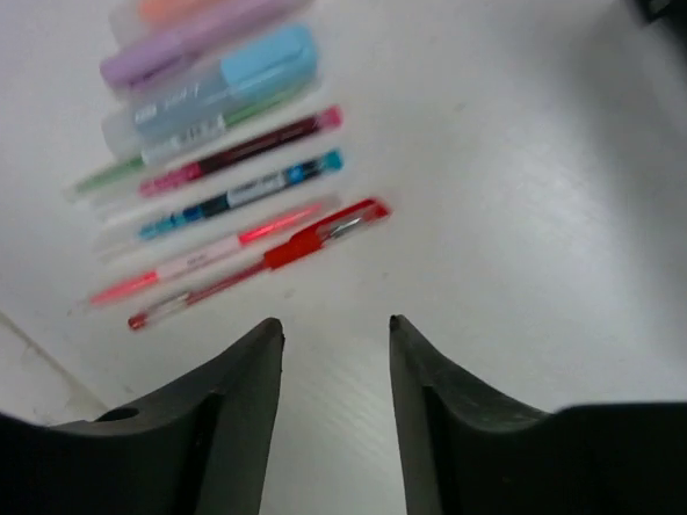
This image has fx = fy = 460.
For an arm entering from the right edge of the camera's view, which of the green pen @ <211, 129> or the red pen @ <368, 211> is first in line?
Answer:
The red pen.
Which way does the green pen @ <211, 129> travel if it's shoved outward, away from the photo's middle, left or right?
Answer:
Left.
